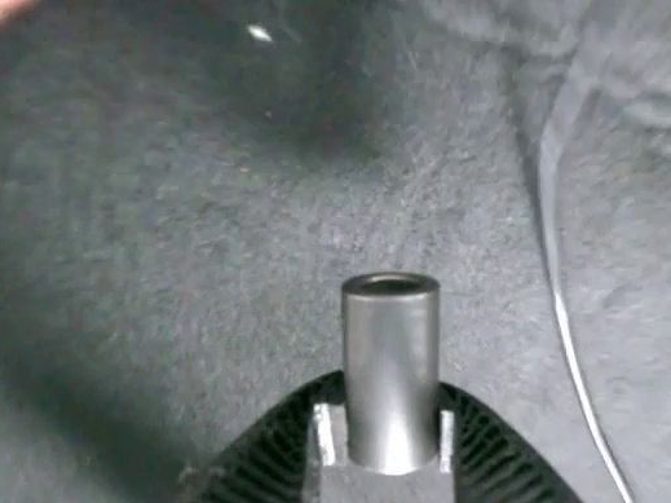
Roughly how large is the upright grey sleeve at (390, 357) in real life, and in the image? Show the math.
Real size ≈ 3.9 cm
Endpoints: (390, 273), (390, 473)
Size in pixels = 473 - 273 = 200 px
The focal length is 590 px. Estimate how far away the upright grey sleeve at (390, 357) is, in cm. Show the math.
Distance = focal length · real size / size in pixels = 590 · 3.9 / 200 = 11.5 cm
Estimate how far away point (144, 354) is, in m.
0.194
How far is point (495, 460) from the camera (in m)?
0.100
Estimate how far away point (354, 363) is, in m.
0.111
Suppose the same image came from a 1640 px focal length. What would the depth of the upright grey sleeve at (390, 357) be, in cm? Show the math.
Distance = focal length · real size / size in pixels = 1640 · 3.9 / 200 = 32.0 cm
